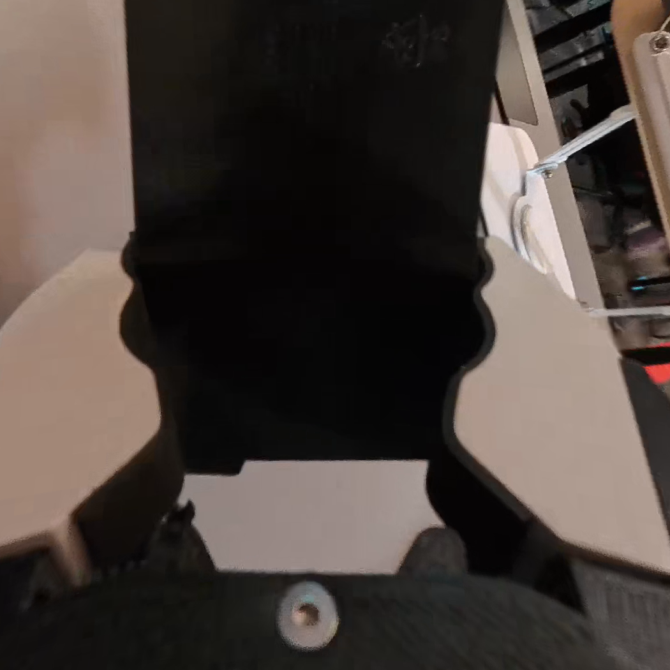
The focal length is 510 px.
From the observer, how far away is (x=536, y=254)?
17.80 inches

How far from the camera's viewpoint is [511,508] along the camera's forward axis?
7.0 centimetres

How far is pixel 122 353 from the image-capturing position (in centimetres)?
8.6

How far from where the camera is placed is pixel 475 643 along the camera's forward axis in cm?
5.5

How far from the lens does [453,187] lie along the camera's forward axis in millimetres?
101

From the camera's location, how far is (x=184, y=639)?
0.173ft

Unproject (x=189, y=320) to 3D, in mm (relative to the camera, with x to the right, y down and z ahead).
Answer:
(-32, -5, 113)

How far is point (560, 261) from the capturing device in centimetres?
51.7

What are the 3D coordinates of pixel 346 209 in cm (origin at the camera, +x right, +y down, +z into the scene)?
(0.2, -2.7, 10.2)

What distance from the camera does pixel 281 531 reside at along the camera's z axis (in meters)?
0.222

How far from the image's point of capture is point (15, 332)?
0.291 ft

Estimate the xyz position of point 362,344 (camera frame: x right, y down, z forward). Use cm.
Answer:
(0.6, 0.0, 11.7)
